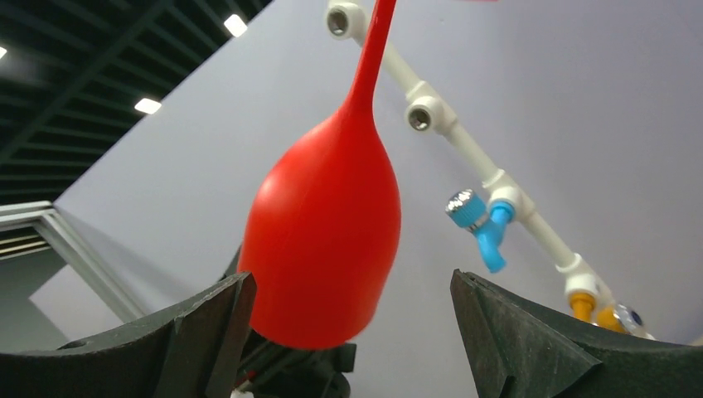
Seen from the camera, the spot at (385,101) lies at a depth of 60.9 centimeters.
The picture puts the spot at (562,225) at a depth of 61.8 centimeters.
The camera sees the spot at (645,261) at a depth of 61.8 centimeters.
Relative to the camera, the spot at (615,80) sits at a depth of 58.5 centimeters.
